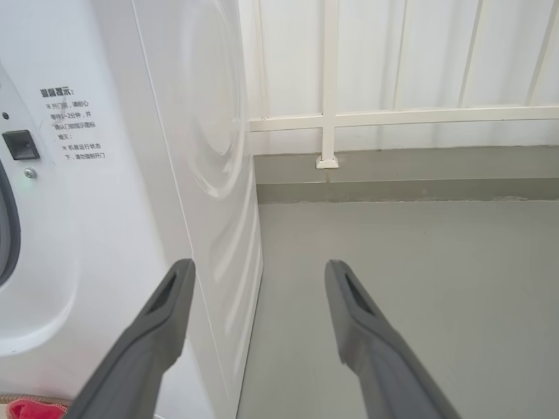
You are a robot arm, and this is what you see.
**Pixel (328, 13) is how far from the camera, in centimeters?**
Pixel (328, 13) sits about 99cm away.

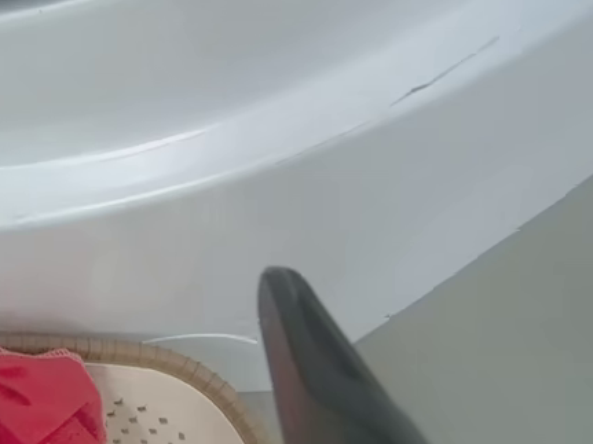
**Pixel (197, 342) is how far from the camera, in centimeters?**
Pixel (197, 342) sits about 36cm away.

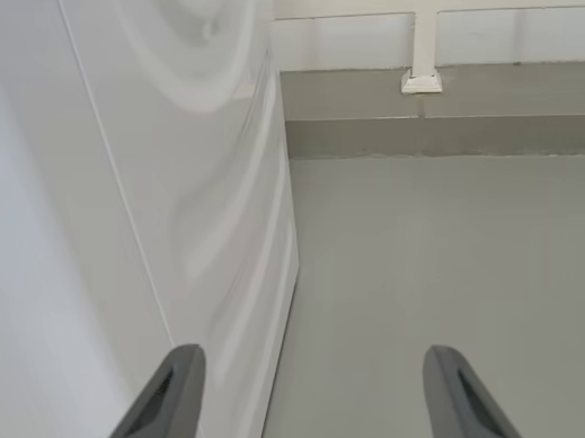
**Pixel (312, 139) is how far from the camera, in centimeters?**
Pixel (312, 139) sits about 106cm away.

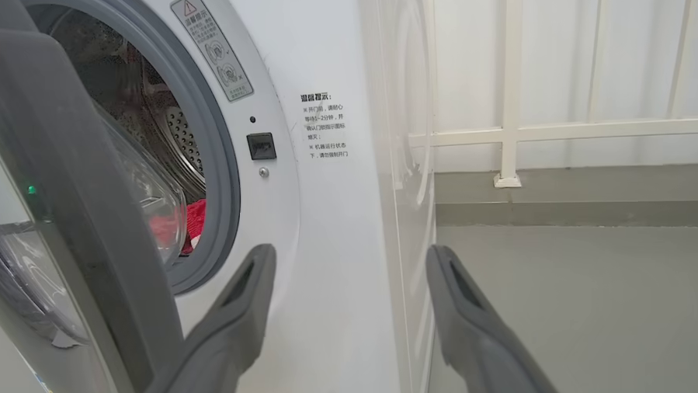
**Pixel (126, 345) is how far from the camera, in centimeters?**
Pixel (126, 345) sits about 17cm away.

